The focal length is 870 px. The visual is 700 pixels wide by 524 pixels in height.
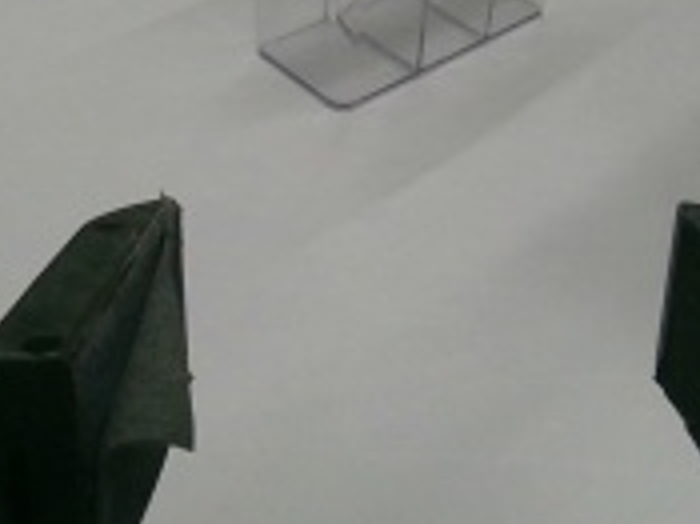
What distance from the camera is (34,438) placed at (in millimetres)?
70

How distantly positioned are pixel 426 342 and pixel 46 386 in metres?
0.203

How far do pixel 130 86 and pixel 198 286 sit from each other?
0.377 ft

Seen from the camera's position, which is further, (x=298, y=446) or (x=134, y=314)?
(x=298, y=446)

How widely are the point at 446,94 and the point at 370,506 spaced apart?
18.7 cm

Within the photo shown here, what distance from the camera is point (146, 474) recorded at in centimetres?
9.0

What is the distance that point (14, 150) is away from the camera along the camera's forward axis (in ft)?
1.047

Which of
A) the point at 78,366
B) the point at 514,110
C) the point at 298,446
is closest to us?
the point at 78,366

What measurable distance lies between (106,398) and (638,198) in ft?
0.892

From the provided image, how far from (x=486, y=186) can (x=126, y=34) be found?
0.175 meters

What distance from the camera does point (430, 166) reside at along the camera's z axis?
0.323m

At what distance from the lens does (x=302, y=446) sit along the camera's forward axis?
9.41 inches

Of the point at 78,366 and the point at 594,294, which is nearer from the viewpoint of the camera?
the point at 78,366

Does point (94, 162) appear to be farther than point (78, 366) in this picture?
Yes

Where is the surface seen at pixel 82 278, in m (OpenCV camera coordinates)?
(-0.025, 0.001, 0.080)

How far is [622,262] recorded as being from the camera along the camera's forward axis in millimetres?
292

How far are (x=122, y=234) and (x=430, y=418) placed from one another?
6.69 inches

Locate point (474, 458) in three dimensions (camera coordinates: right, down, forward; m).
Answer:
(0.034, 0.053, 0.239)

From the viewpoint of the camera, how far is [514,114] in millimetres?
347

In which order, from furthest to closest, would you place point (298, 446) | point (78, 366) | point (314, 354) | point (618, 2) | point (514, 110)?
point (618, 2), point (514, 110), point (314, 354), point (298, 446), point (78, 366)

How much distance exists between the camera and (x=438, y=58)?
363 mm

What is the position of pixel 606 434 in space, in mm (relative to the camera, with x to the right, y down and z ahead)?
(71, 48, 246)

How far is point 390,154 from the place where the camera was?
32.7 centimetres
